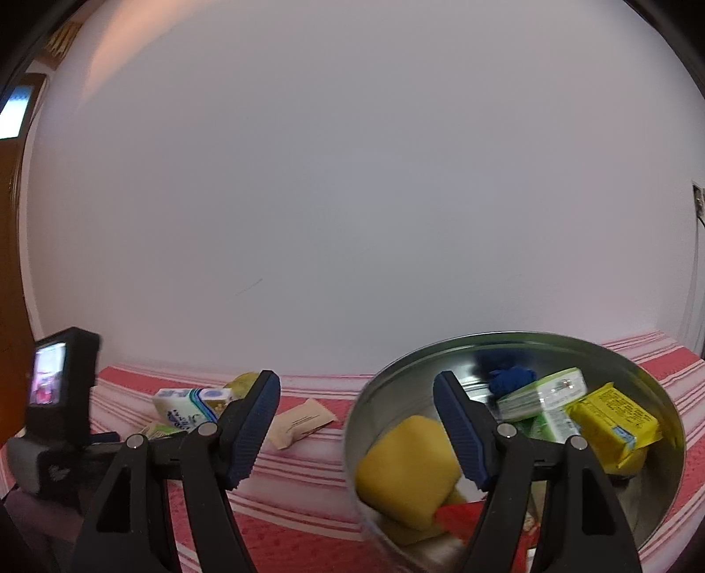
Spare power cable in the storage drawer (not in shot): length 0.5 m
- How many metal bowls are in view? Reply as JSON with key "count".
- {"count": 1}
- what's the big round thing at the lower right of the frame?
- It's a shiny metal bowl with several items in it.
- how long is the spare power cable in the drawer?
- 0.5 m
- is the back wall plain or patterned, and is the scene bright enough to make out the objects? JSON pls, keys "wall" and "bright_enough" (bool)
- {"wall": "plain", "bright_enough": true}
- distance camera the point at pixel column 406, row 472
- It's 14.1 cm away.
- Based on this photo, what's the distance between the point at pixel column 406, row 472 and the point at column 403, row 139?
- About 33.3 cm, straight-line.
